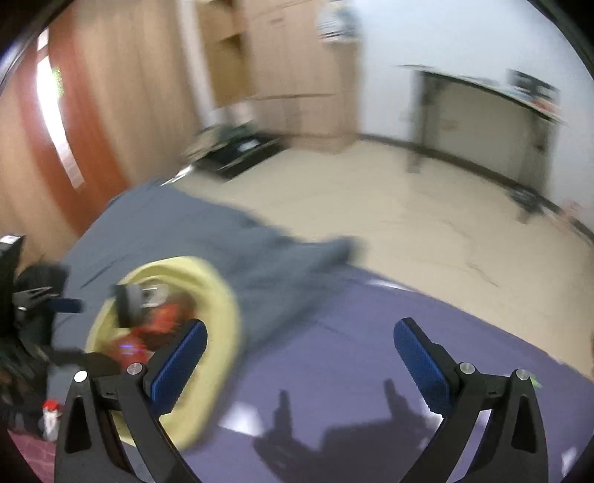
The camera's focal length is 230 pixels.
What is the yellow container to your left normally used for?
It is normally used for holding or carrying things, or for washing.
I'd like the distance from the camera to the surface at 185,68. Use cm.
135.6 centimetres.
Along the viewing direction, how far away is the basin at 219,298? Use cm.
28.5 centimetres.
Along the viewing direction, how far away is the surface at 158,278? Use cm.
35.1 centimetres.
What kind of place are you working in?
A room in a home
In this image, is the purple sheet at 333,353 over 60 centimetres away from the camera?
No.
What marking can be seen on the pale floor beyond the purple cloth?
A thin, dark, crack-like line runs across part of the floor.
